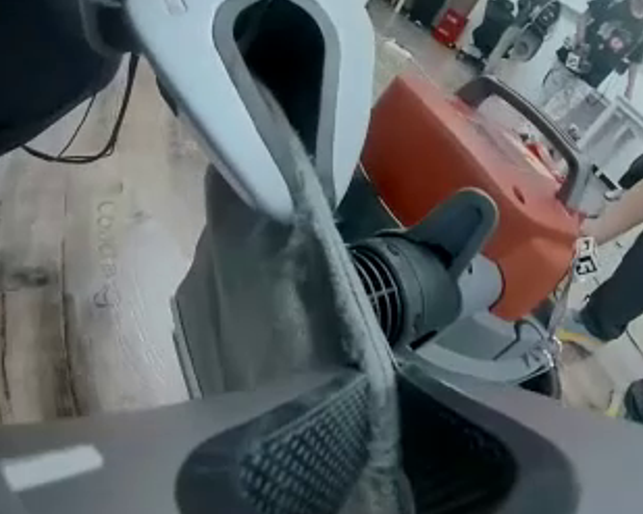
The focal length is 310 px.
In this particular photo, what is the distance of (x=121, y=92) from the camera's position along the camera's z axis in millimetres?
716

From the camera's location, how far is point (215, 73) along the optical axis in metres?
0.09

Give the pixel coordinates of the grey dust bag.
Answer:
(223, 298)

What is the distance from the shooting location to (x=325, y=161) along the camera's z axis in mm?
107

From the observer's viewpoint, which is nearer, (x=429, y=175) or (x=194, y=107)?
(x=194, y=107)

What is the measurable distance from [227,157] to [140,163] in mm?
657

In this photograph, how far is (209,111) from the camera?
9.1 cm

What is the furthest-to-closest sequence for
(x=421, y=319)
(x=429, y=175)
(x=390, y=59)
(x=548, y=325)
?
(x=390, y=59) > (x=548, y=325) > (x=429, y=175) > (x=421, y=319)

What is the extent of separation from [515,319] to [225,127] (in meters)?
0.22

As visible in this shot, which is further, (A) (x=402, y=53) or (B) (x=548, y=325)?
(A) (x=402, y=53)

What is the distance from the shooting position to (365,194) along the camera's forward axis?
0.21 m

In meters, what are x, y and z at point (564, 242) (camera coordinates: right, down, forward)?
(0.164, -0.006, 0.174)

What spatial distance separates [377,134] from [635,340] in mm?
1525

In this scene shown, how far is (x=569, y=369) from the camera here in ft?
2.35

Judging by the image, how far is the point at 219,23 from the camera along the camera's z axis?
0.09 meters

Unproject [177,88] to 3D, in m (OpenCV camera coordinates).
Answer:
(-0.048, -0.052, 0.091)

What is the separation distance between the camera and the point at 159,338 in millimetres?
463
